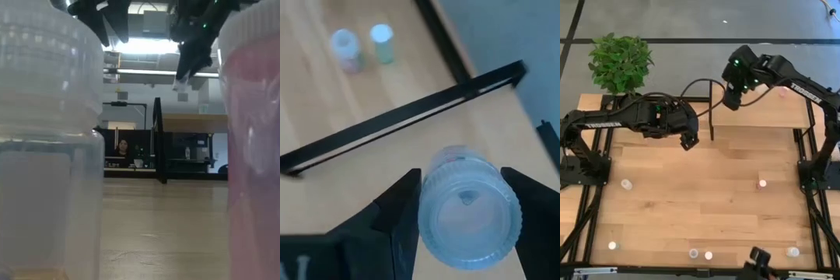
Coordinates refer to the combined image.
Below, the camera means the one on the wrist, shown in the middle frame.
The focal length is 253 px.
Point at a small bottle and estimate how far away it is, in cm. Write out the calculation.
Location: (468, 210)
Edge pixels: (439, 260), (495, 167)
Size in the image = √((495 - 439)² + (260 - 167)²) = 109 px
Actual size ≈ 3.4 cm
Distance = focal length × actual size / size in the image = 253 × 3.4 / 109 = 7.9 cm
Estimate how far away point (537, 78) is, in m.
1.350
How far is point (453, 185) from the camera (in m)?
0.076
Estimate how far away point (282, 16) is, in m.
0.390
